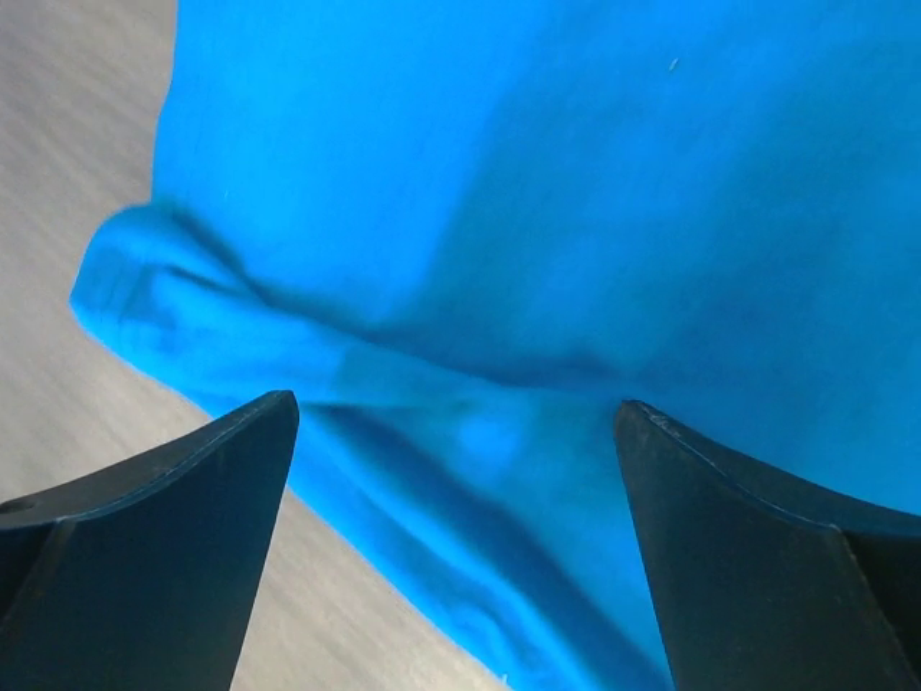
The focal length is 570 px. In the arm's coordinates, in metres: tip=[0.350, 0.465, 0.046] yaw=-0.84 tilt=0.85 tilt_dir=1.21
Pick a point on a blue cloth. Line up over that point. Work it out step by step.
Blue cloth: pixel (471, 223)
Going straight down, the gripper lands at: (482, 398)
Offset right in the image ≈ -0.006 m
Offset up in the image ≈ 0.051 m
Image right, in the arm's axes = (cos(yaw), sin(yaw)) = (cos(-0.84), sin(-0.84)) = (0.667, -0.745)
Image up, in the arm's axes = (-sin(yaw), cos(yaw)) = (0.745, 0.667)
Move = offset right × image right + offset up × image up = -0.006 × (0.667, -0.745) + 0.051 × (0.745, 0.667) = (0.034, 0.038) m
New position = tip + move = (0.350, 0.465) + (0.034, 0.038) = (0.384, 0.503) m
Distance to move = √(0.034² + 0.038²) = 0.051 m
Lined up already (within 0.02 m)? 0.051 ≥ 0.02, so no
